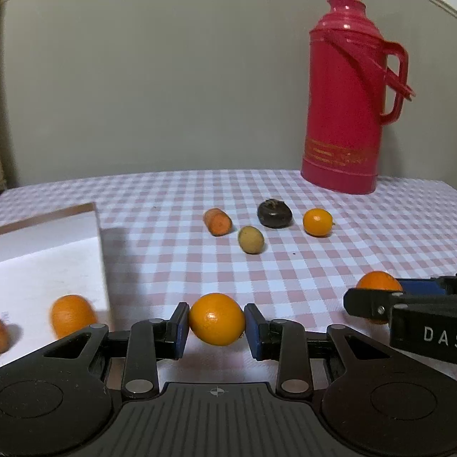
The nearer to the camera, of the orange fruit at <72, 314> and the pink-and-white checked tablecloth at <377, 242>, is the orange fruit.
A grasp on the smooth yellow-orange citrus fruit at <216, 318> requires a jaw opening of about three centimetres.
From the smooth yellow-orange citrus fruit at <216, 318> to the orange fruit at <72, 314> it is ten centimetres.
